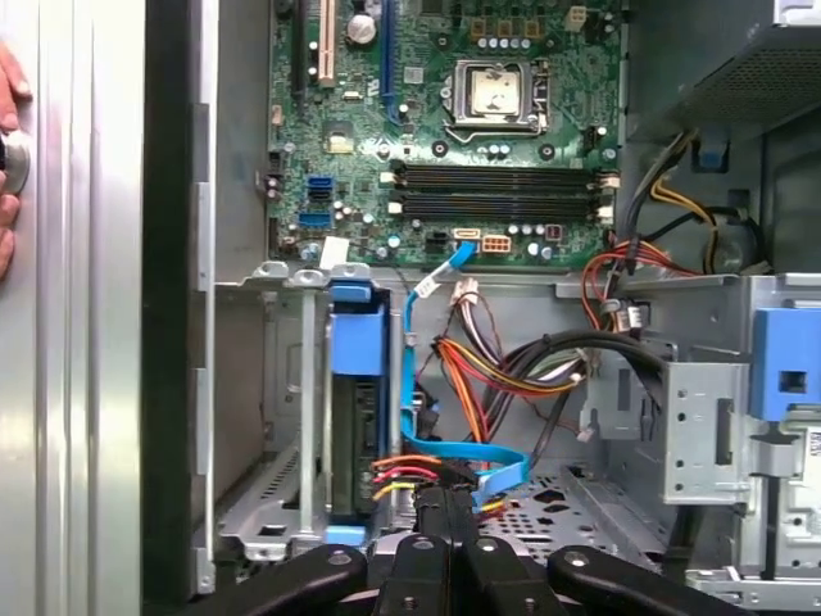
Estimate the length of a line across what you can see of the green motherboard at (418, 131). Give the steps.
True size ≈ 24.8 cm
Edge pixels: (271, 128), (617, 136)
Apparent size = sqrt((617 - 271)^2 + (136 - 128)^2) = 346 px
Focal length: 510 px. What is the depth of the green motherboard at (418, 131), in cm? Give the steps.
Depth = focal length * true size / apparent size = 510 * 24.8 / 346 = 36.6 cm
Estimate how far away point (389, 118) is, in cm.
36.1
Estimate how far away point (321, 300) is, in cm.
23.1
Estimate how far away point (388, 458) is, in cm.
22.5
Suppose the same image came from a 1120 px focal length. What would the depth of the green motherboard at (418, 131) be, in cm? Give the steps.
Depth = focal length * true size / apparent size = 1120 * 24.8 / 346 = 80.3 cm
